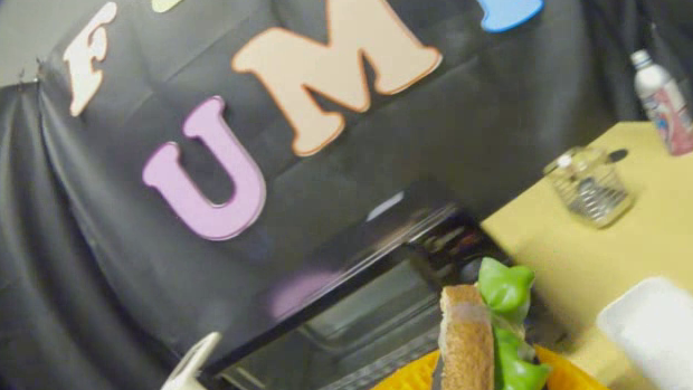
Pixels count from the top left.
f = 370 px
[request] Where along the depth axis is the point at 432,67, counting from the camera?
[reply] 732 mm
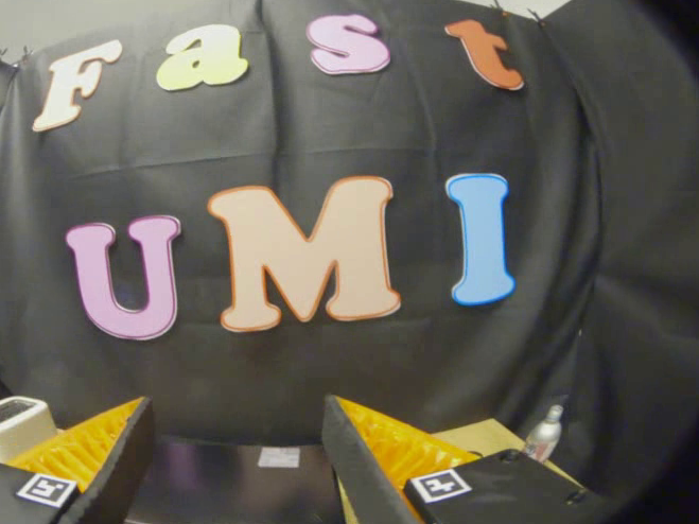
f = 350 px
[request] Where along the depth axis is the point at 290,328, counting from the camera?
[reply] 700 mm
